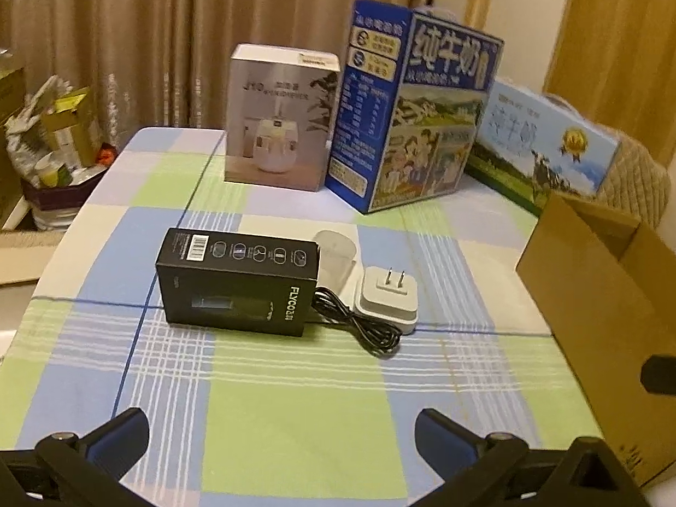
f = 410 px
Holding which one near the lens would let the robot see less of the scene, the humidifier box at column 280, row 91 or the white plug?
the humidifier box
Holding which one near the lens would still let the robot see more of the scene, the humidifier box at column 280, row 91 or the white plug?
the white plug
